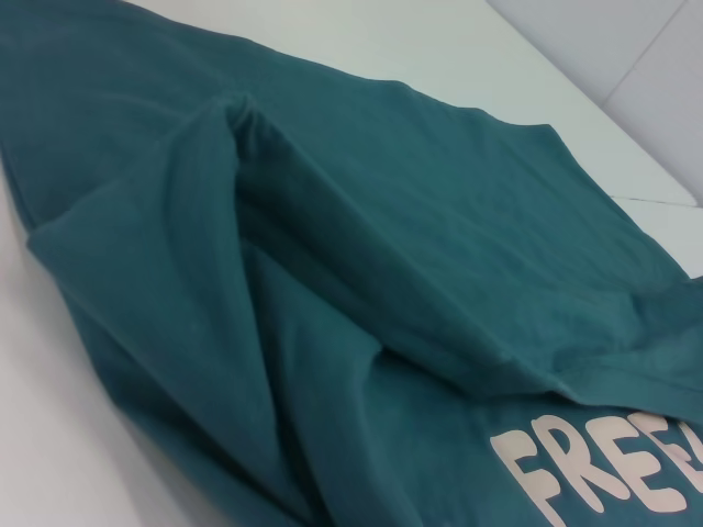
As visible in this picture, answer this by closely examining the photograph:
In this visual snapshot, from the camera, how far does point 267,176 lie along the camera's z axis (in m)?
0.277

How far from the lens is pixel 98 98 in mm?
345

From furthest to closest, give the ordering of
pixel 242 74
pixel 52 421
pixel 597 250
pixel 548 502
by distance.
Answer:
pixel 597 250 > pixel 242 74 > pixel 548 502 > pixel 52 421

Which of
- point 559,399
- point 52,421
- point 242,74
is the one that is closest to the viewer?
point 52,421

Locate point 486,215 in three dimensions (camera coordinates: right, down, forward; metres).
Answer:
(0.100, -0.037, 0.472)

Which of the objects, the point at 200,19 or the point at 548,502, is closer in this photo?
the point at 548,502

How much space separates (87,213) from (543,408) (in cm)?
23.3

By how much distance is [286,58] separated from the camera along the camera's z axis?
485mm

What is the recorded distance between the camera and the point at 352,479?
220mm

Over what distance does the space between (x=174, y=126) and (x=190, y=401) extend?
186mm

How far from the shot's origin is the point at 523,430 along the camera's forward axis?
31.7cm

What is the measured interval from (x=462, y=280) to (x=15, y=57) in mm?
264

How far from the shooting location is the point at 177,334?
0.227 metres

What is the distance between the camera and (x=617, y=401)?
37.3cm

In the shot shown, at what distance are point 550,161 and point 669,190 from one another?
8.98 inches

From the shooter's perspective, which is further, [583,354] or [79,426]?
[583,354]

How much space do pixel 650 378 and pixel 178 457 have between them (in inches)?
11.97

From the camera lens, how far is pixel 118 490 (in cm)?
20.6

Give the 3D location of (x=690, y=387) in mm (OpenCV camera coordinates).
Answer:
(216, 74, 422)

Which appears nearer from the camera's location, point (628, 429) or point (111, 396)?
point (111, 396)

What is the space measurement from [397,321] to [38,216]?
15.3 centimetres

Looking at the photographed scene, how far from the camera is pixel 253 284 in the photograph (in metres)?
0.264

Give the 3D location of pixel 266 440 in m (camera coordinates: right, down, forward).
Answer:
(-0.026, 0.057, 0.222)
